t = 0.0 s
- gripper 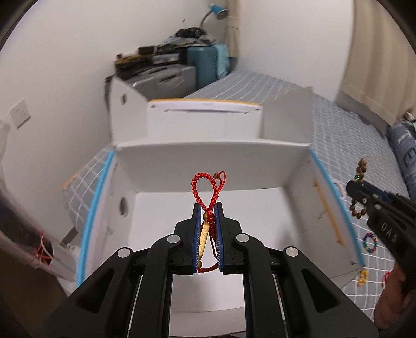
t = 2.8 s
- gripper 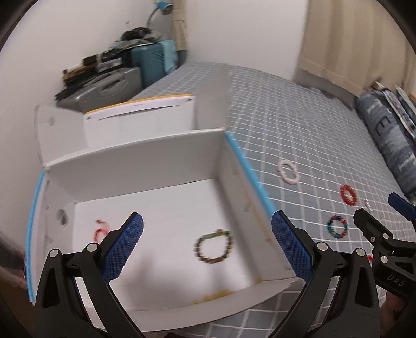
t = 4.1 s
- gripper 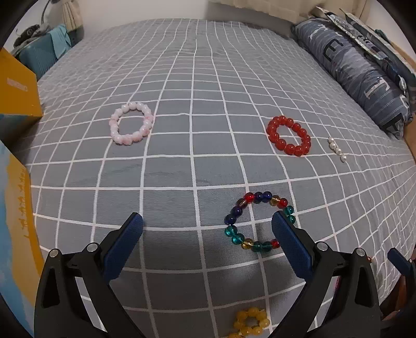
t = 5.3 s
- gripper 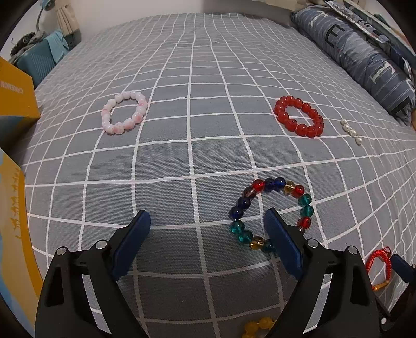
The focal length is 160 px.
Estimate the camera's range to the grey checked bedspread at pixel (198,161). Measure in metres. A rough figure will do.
About 0.13m.

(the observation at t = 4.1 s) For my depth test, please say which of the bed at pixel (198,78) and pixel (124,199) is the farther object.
The bed at pixel (198,78).

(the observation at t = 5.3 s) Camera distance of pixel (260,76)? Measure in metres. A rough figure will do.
About 0.23m.

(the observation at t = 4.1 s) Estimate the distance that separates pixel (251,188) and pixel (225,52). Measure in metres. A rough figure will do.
About 0.49m.

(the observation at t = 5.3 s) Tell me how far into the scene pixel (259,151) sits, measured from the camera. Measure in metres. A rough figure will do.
About 0.14m.

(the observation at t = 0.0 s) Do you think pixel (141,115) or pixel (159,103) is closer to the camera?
Pixel (141,115).

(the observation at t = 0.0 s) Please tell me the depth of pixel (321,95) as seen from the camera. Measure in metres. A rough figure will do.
About 0.88m.

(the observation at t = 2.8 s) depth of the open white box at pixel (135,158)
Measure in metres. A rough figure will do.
About 0.24m.

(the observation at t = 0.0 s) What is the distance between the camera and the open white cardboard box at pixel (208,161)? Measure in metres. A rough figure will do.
About 0.26m.

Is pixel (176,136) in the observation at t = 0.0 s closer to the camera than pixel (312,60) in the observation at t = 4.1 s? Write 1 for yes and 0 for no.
1

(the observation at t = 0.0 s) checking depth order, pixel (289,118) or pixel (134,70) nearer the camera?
Pixel (289,118).

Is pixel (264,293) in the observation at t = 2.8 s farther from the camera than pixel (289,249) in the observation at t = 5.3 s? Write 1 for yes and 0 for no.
1

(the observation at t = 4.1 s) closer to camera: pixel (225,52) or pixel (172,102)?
Pixel (172,102).

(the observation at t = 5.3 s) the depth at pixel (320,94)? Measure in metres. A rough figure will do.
About 0.22m.

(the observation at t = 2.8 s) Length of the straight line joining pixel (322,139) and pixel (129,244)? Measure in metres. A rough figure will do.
About 0.71m.

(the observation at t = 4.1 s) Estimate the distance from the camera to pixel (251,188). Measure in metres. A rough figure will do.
About 0.15m.

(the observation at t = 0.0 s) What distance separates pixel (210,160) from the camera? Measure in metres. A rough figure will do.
About 0.25m.

